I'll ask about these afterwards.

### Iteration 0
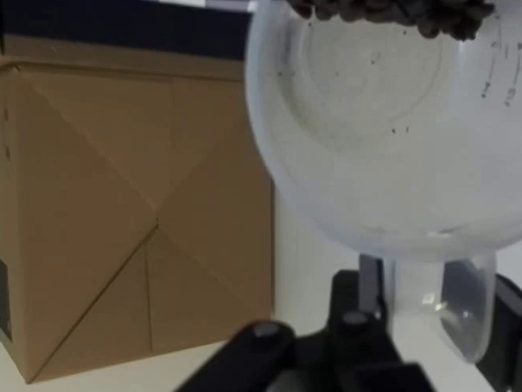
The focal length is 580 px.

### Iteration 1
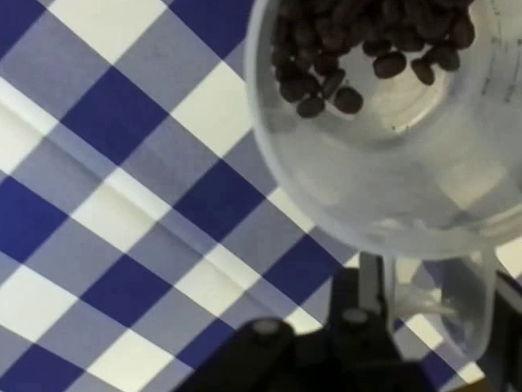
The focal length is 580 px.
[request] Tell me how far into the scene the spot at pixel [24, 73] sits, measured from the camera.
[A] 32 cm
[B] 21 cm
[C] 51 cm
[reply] A
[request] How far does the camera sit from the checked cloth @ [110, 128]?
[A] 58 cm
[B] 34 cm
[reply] B
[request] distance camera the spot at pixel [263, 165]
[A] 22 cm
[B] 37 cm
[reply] B
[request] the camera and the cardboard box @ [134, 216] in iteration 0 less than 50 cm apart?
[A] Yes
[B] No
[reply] B
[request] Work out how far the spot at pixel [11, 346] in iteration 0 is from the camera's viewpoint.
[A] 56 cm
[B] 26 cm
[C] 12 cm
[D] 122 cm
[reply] D
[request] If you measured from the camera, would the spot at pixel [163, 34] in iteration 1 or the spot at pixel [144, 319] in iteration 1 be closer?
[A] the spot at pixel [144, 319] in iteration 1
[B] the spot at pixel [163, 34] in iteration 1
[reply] B
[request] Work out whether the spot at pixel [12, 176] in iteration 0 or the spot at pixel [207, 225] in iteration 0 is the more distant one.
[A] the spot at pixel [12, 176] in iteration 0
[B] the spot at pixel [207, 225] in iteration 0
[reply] B
